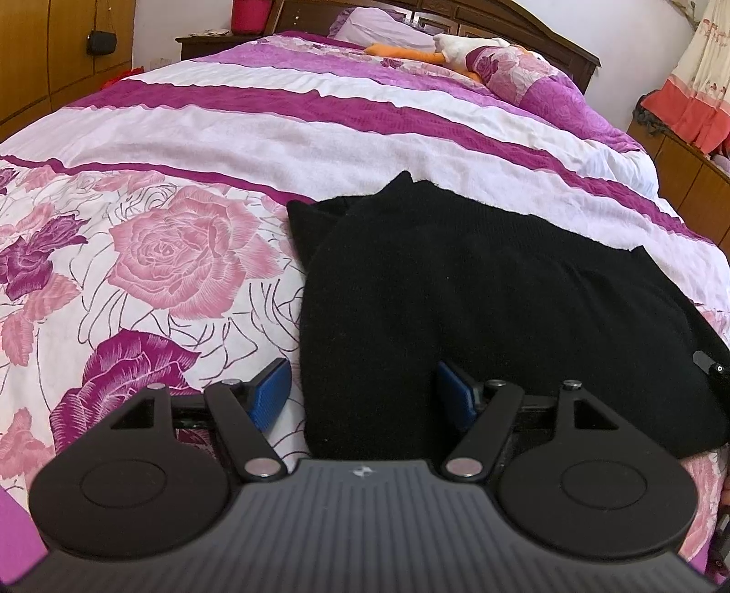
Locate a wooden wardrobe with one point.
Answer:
(54, 49)

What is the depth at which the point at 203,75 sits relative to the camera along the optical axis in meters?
0.610

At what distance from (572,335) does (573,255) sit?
112 millimetres

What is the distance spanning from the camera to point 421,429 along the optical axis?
133 millimetres

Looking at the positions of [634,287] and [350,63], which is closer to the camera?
[634,287]

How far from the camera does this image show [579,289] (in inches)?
8.73

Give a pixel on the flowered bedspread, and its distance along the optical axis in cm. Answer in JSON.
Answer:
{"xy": [159, 255], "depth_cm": 18.4}

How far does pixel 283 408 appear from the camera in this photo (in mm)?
127

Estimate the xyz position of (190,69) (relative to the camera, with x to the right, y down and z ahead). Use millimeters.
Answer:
(-444, -550, 654)

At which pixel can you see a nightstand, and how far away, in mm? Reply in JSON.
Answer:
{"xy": [210, 44], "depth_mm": 1312}

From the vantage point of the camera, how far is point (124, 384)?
4.74 inches

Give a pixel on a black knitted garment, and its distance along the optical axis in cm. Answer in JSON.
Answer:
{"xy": [479, 297], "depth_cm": 19.8}

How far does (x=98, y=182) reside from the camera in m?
0.226

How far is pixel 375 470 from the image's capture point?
59 millimetres

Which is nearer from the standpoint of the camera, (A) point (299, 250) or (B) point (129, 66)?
(A) point (299, 250)

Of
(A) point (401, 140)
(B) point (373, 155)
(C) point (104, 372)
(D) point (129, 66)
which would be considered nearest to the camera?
(C) point (104, 372)

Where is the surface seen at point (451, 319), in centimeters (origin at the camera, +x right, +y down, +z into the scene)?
(4.6, 1.8, 17.8)

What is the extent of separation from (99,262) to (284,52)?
3.859ft

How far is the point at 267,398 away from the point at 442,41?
5.383 ft

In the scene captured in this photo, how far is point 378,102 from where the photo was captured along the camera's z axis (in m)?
0.536

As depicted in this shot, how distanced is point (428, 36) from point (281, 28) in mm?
801

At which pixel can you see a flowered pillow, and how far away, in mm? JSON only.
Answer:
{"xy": [515, 68], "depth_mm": 854}
